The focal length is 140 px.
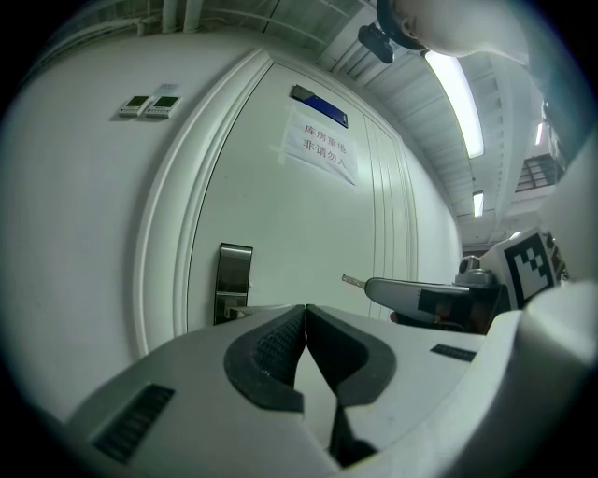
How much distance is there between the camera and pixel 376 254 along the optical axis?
1.682 feet

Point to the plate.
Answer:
(234,279)

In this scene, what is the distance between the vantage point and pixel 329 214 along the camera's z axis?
1.388 ft

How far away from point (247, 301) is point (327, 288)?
0.727ft

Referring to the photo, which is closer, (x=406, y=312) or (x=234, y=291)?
(x=406, y=312)

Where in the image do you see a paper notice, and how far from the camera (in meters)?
(317,150), 0.430 meters

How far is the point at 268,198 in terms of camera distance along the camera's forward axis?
340 millimetres

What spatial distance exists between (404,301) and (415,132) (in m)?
1.992

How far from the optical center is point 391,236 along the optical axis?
1.913 ft

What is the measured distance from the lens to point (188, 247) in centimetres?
24.4

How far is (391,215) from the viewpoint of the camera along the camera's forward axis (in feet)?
1.987

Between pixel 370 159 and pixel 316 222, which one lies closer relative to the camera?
pixel 316 222

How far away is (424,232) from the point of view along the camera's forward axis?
767 mm

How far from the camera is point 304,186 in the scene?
39.2 cm

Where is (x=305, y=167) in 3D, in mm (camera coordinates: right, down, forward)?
(10, -214, 401)

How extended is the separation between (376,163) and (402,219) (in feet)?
1.057

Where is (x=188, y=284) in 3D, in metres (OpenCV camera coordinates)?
(-0.235, 0.096, 0.238)

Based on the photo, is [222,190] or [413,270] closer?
[222,190]

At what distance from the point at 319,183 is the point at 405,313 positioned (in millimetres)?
395
